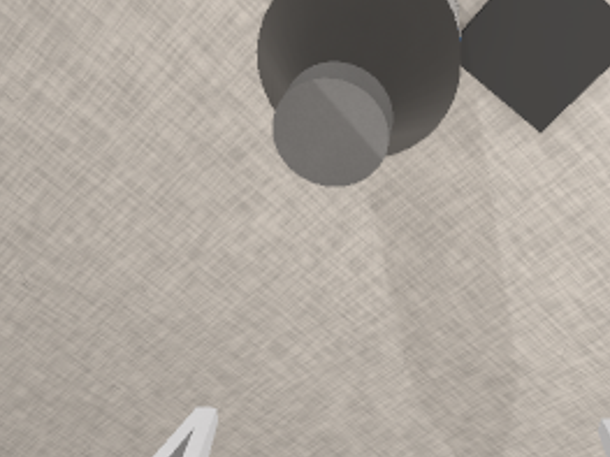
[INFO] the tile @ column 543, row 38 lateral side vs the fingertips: right
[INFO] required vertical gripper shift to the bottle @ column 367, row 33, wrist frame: up: 7.5cm
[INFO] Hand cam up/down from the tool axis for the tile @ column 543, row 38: up
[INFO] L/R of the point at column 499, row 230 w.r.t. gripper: right
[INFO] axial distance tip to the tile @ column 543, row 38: 21.3cm
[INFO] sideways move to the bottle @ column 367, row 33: left: 1.0cm
